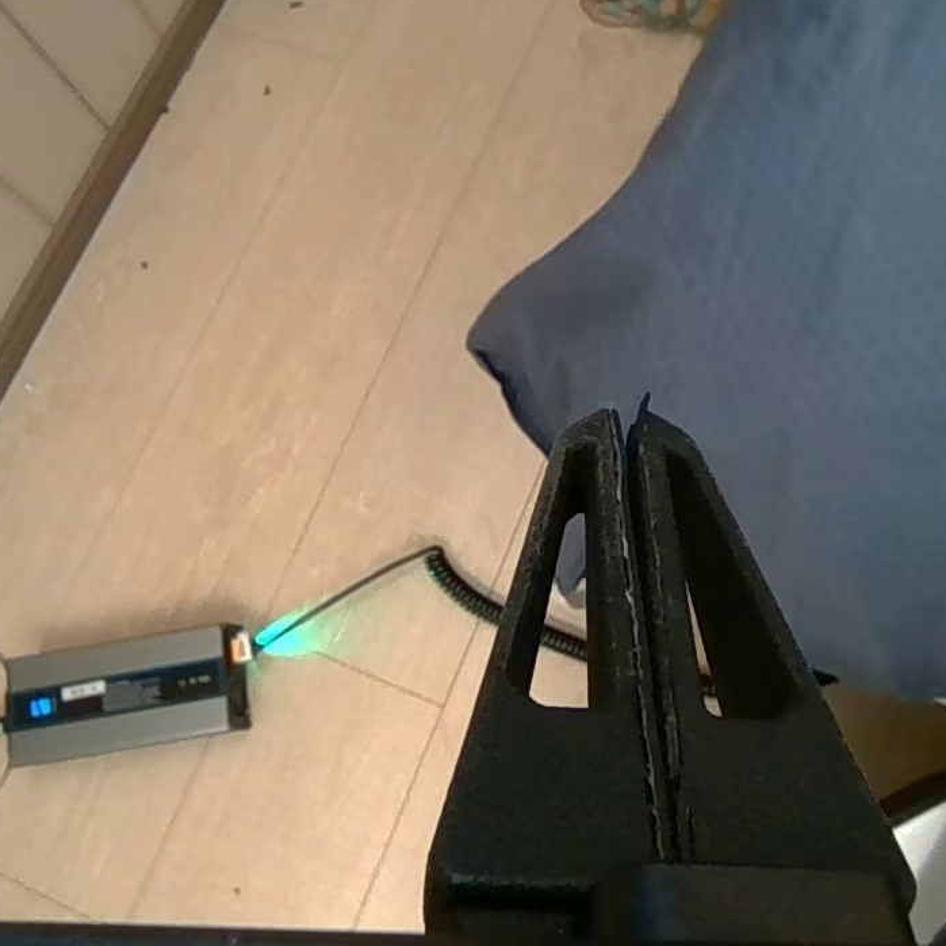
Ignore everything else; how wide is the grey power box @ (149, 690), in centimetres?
12.6 cm
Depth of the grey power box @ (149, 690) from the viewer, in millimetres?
1031 mm
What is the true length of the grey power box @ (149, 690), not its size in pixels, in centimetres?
29.0 cm
